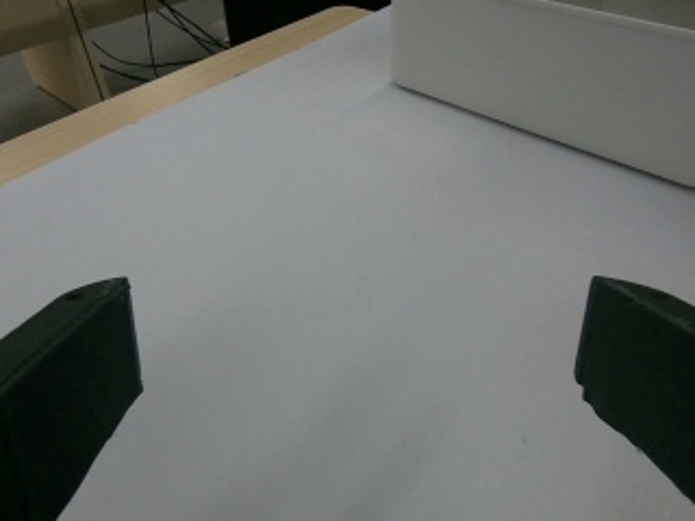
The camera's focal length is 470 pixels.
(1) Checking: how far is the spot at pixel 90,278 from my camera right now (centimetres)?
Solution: 25.8 centimetres.
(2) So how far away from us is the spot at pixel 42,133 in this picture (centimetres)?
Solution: 40.0 centimetres.
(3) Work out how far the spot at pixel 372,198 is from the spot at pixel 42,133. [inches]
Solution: 12.1 inches.
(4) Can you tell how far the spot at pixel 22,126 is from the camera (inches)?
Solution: 64.7 inches.
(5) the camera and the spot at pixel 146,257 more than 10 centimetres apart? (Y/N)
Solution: Y.
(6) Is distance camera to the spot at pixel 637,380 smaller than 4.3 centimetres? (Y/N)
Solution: N.
